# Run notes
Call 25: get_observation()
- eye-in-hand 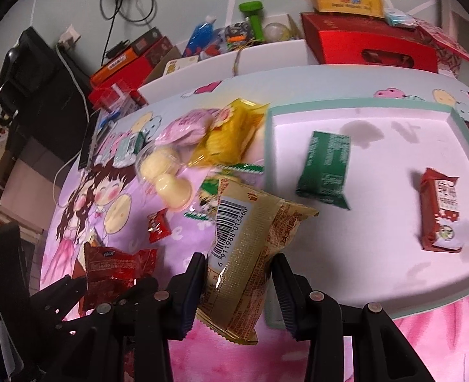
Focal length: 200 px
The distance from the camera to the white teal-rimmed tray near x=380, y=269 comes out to 129 mm.
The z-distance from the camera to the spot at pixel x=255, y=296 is 97 mm.
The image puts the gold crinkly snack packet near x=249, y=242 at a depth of 98 mm.
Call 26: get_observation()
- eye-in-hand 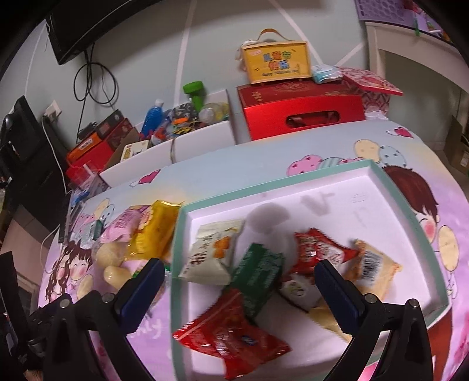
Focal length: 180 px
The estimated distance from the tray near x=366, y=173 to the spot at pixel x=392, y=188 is 57 mm.
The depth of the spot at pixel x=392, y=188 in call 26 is 172 mm.
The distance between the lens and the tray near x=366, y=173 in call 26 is 222 mm.
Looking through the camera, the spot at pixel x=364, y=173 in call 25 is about 175 mm away.
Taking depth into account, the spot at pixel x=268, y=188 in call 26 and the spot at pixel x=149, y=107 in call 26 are 636 mm apart.
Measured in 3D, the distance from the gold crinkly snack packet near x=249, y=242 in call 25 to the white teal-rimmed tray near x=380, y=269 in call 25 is 128 mm.
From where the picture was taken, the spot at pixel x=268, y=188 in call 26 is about 236 mm away.
